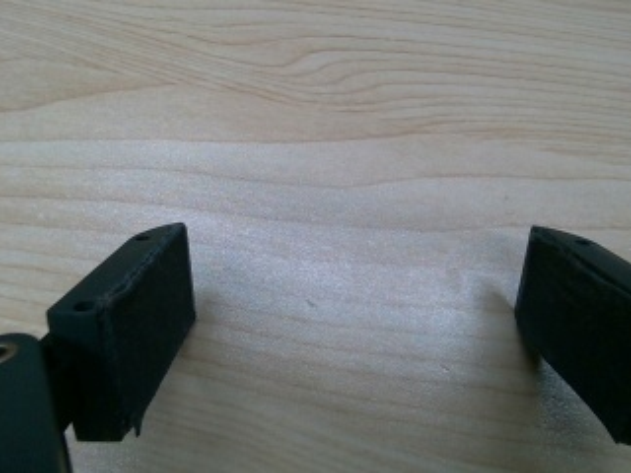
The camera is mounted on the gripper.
closer to camera (pixel (336, 357) vs pixel (34, 58)): pixel (336, 357)
farther from viewpoint pixel (466, 203) vs pixel (20, 66): pixel (20, 66)
pixel (34, 58) / pixel (395, 176) distance (inches): 4.9
line length pixel (336, 357) to pixel (20, 66) (inches): 5.5
camera-to-pixel (363, 85) distance (inches): 5.4
Euclidean distance pixel (466, 203) to pixel (363, 85) (inches): 2.0
